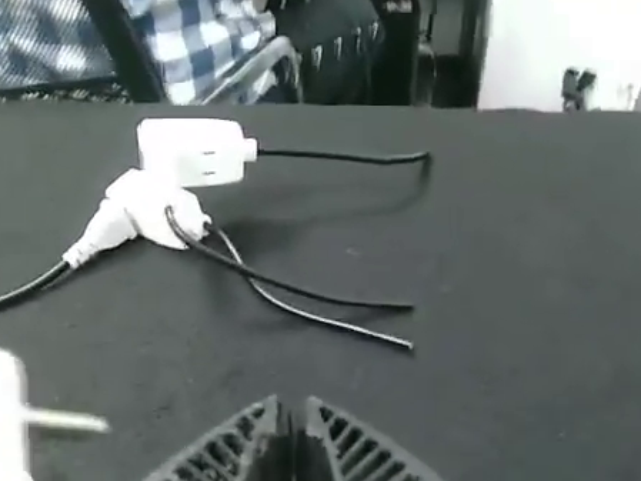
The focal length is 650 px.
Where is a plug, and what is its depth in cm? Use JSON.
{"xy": [194, 153], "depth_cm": 32.1}
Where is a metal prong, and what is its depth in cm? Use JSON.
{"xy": [83, 424], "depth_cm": 25.7}
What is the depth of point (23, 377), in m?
0.275
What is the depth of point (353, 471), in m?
0.107
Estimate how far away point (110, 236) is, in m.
0.325
